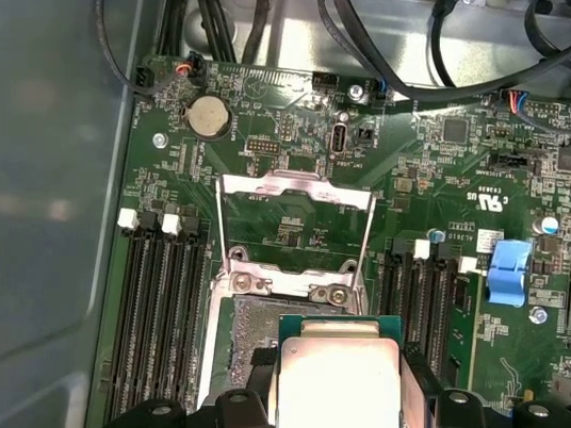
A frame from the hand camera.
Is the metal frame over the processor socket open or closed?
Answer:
The metal frame is swung open, away from the socket.
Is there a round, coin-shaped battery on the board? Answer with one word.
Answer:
Yes
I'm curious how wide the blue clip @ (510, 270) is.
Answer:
17 mm
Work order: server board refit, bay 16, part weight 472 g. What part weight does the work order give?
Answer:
472 g
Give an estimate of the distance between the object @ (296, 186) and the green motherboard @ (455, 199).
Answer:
78 mm
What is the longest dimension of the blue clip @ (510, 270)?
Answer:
31 mm
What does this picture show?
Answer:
A gripper holds a processor above a green circuit board with an open socket, dark memory slots and cables inside a metal case.
